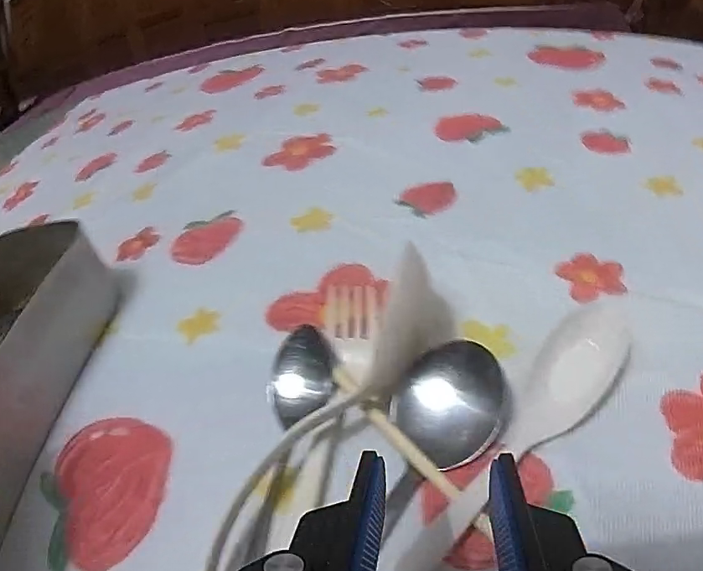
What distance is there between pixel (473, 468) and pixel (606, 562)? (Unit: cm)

about 10.7 cm

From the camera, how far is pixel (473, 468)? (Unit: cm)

about 17.3 cm

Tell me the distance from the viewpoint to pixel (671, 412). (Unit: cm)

about 16.8 cm

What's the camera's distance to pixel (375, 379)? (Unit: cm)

about 19.0 cm

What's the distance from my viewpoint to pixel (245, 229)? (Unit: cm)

about 32.2 cm

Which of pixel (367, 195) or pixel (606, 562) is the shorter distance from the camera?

pixel (606, 562)

